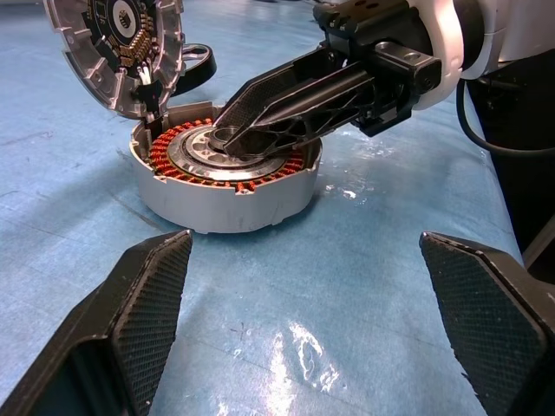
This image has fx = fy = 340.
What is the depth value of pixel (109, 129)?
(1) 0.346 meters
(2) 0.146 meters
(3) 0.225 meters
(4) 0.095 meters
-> 3
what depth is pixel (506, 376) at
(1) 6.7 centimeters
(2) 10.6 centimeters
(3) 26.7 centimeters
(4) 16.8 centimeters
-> 1
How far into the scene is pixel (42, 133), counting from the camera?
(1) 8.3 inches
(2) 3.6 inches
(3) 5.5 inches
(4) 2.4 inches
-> 1
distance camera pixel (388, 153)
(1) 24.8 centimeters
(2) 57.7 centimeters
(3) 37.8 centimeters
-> 1
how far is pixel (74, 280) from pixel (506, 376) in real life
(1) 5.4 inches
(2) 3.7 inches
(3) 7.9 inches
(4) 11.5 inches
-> 1
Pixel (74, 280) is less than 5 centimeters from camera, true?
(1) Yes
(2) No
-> 2
